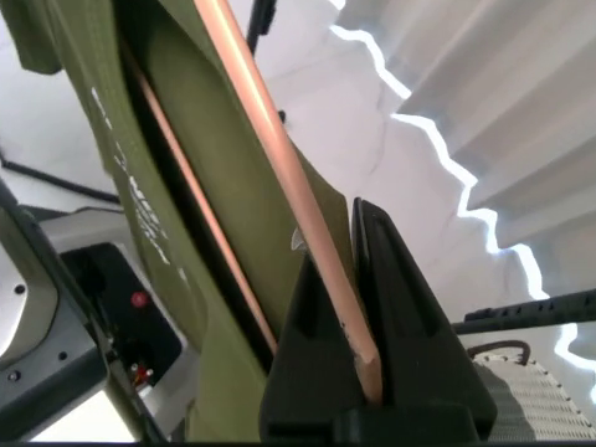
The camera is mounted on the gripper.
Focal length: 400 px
- Does the camera see pixel (97, 428) at a greater distance than pixel (355, 144)? True or false?
- false
- Does the camera see pixel (591, 85) at a greater distance than pixel (345, 148)? True or false?
- false
- Guess how far pixel (489, 135) is from the lens. In meters, please. Answer in a sentence.
- I'd say 1.25 m.
- please estimate depth for pixel (469, 217)
In meters, please. Tell me briefly.
- About 1.37 m from the camera.
- Pixel (97, 428) to pixel (489, 135), how far in meters? Tell me briefly.
- About 1.30 m apart.
- Would you say pixel (392, 158) sits under 0.6 m away from the camera? True or false?
- false
